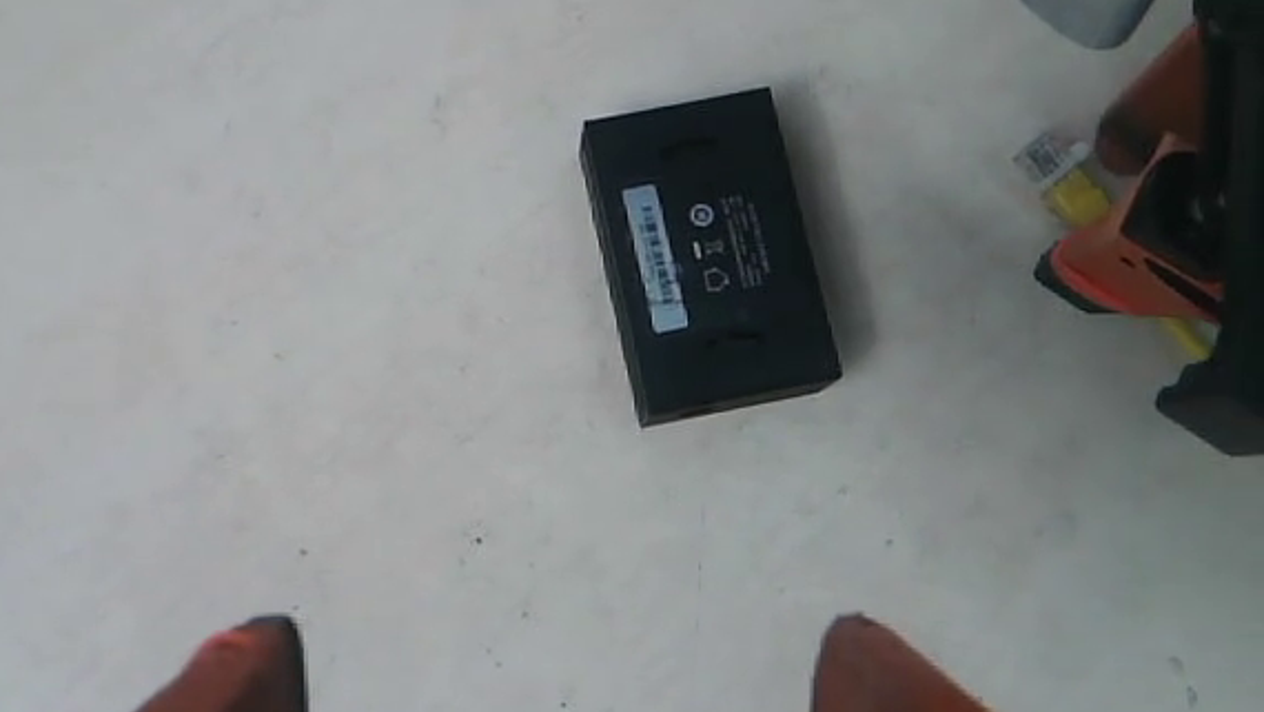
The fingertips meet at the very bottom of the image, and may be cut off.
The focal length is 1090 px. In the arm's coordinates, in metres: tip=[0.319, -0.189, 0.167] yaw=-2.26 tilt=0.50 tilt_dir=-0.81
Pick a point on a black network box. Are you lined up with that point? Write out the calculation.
Black network box: at (717, 296)
Going straight down, the gripper lands at: (517, 609)
Gap right in the picture ≈ 0.051 m
Gap up in the picture ≈ 0.082 m
Picture right, in the arm's axes = (cos(yaw), sin(yaw)) = (cos(-2.26), sin(-2.26)) = (-0.636, -0.772)
Picture up, in the arm's axes = (-sin(yaw), cos(yaw)) = (0.772, -0.636)
Move = gap right * picture right + gap up * picture up = 0.051 * (-0.636, -0.772) + 0.082 * (0.772, -0.636) = (0.031, -0.092) m
New position = tip + move = (0.319, -0.189) + (0.031, -0.092) = (0.350, -0.281) m
Length of the move = sqrt(0.031^2 + (-0.092)^2) = 0.097 m
Lined up (within 0.02 m)? 0.097 >= 0.02, so no
